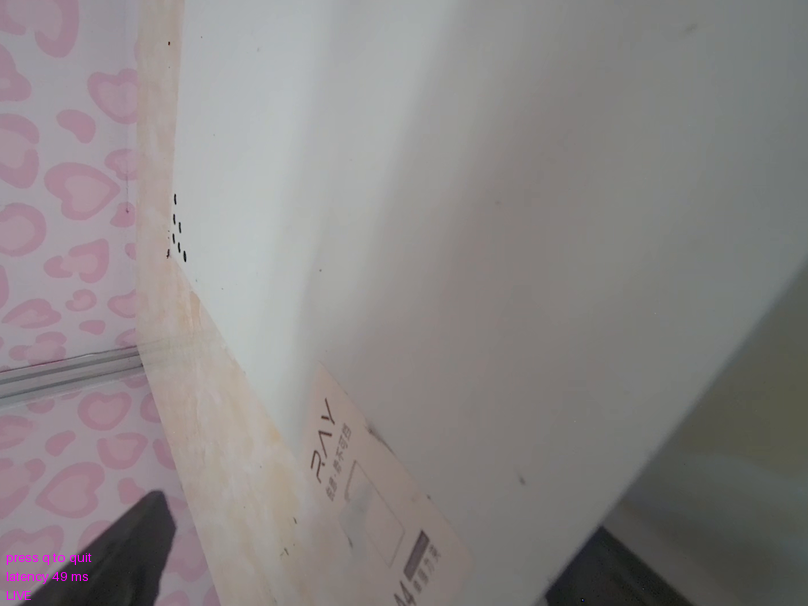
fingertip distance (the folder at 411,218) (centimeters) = 7.2
